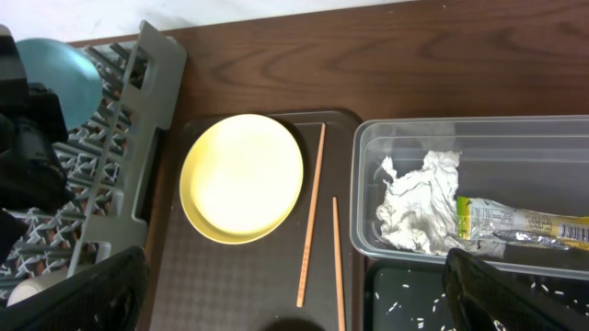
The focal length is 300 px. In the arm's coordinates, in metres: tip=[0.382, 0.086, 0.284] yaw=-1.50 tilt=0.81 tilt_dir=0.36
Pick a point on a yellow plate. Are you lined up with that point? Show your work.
Yellow plate: pixel (242, 168)
Spot straight below the gripper: (359, 270)
Gap right in the image ≈ -0.159 m
Gap up in the image ≈ 0.139 m
Image right, in the arm's axes = (cos(yaw), sin(yaw)) = (cos(-1.50), sin(-1.50)) = (0.071, -0.997)
Image up, in the arm's axes = (-sin(yaw), cos(yaw)) = (0.997, 0.071)
Move = gap right × image right + gap up × image up = -0.159 × (0.071, -0.997) + 0.139 × (0.997, 0.071) = (0.127, 0.168) m
Goal = tip + move = (0.382, 0.086) + (0.127, 0.168) = (0.509, 0.254) m
Distance to move = √(0.127² + 0.168²) = 0.211 m
Lined up (within 0.02 m)? 0.211 ≥ 0.02, so no
